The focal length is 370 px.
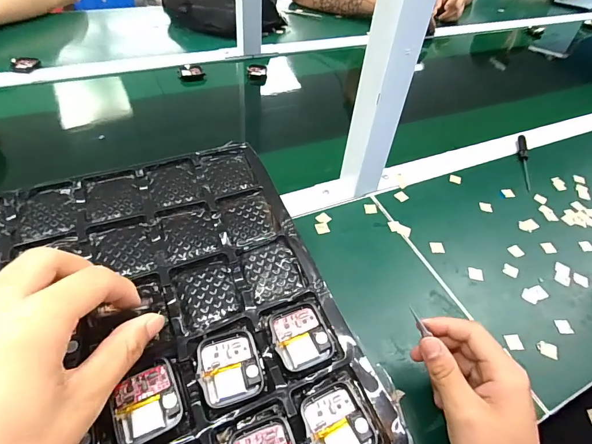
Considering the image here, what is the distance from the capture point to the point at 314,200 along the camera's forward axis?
1.654ft

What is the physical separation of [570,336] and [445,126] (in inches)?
18.40

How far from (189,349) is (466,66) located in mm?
2039

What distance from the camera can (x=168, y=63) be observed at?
0.747 meters

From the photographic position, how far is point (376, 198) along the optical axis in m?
0.505

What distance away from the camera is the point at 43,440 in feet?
0.528

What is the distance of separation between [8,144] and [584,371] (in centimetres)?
132.4

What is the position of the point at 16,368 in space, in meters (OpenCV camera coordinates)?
(-0.115, 0.060, 0.161)

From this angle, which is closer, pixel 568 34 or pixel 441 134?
pixel 441 134

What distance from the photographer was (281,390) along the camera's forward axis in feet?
0.777

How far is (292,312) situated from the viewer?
0.269 meters

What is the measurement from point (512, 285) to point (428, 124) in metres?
0.432

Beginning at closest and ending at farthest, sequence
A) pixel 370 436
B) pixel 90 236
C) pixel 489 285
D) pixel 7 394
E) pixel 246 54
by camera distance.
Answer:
pixel 7 394, pixel 370 436, pixel 90 236, pixel 489 285, pixel 246 54

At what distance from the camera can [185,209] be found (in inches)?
12.89

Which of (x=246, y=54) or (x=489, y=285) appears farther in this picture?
(x=246, y=54)

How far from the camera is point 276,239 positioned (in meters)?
0.309

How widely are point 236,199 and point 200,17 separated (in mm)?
650

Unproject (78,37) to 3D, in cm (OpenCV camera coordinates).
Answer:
(-52.4, -44.6, 89.2)

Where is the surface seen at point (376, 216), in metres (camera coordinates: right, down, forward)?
(0.106, -0.007, 0.484)

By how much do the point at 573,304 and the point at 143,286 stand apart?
0.454 metres

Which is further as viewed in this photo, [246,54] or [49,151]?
[49,151]

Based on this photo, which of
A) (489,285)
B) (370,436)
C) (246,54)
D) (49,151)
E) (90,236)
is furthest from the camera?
(49,151)

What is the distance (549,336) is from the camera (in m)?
0.393
